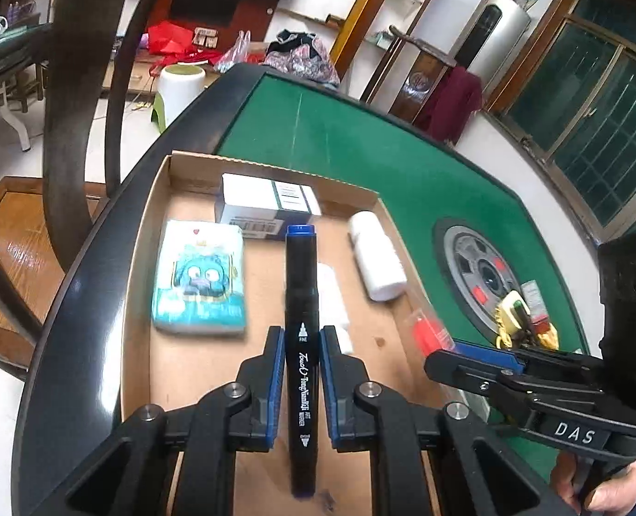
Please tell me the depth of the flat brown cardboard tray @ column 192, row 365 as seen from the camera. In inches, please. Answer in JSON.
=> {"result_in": 5.8}
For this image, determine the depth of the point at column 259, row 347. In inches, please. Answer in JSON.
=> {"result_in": 6.7}
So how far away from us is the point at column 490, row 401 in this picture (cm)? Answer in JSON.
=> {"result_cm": 10.7}
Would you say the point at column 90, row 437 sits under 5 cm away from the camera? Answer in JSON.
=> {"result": false}
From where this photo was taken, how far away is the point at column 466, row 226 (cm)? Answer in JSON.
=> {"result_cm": 42.2}
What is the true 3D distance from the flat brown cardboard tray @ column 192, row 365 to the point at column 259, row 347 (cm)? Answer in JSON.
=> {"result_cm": 4.4}
